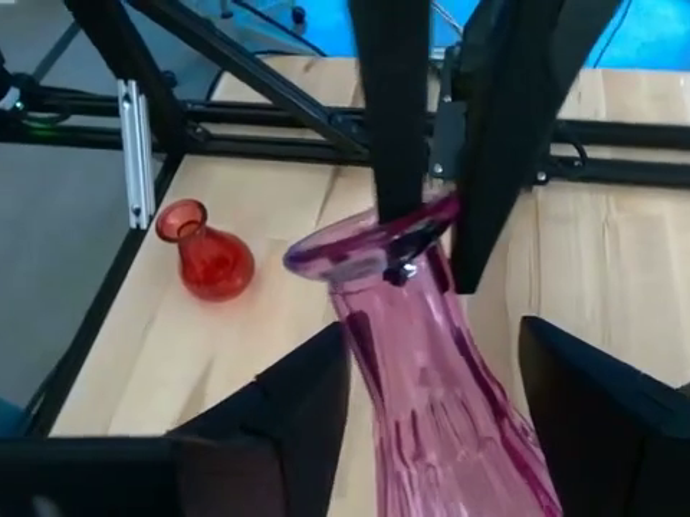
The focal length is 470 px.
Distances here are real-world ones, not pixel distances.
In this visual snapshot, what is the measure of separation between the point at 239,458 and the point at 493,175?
0.056 metres

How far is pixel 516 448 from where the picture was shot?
0.091 metres

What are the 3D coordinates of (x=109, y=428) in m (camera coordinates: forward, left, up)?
(0.425, 0.204, -0.149)

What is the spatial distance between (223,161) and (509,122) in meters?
0.536

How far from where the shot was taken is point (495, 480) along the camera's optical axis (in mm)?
89

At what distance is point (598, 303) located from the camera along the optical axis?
1.330ft

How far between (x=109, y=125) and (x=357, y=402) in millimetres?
476

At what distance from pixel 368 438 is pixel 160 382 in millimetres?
198

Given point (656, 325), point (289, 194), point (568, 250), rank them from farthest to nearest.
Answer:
point (289, 194) → point (568, 250) → point (656, 325)

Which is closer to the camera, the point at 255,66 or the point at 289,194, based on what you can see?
the point at 255,66

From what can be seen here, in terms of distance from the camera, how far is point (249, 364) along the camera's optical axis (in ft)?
1.425

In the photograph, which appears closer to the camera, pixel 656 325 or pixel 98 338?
pixel 656 325

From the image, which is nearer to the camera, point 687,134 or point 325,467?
point 325,467

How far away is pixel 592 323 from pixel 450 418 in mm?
370

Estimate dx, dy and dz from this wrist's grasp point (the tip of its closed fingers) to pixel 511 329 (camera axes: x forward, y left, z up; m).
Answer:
(0.301, -0.129, -0.046)

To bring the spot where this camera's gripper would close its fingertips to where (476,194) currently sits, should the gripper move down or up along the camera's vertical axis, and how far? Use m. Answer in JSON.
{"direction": "up", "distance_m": 0.029}

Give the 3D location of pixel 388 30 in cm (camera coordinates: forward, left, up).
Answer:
(7.0, -0.7, 3.5)

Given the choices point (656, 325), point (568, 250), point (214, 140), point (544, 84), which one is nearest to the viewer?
point (544, 84)

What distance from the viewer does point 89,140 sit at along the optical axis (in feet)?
1.998

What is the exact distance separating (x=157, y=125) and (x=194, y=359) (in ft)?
0.901

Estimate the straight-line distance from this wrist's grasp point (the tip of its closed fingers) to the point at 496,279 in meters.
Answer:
0.350

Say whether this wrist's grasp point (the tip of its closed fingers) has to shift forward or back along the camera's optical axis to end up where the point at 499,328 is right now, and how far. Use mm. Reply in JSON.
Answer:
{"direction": "forward", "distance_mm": 303}

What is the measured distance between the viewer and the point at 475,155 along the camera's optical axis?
7.5 centimetres

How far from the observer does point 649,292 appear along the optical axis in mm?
402

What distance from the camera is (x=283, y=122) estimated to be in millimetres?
569

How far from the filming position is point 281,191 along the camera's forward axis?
1.747 feet

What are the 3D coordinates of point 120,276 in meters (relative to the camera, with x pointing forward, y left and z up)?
(0.507, 0.232, -0.019)
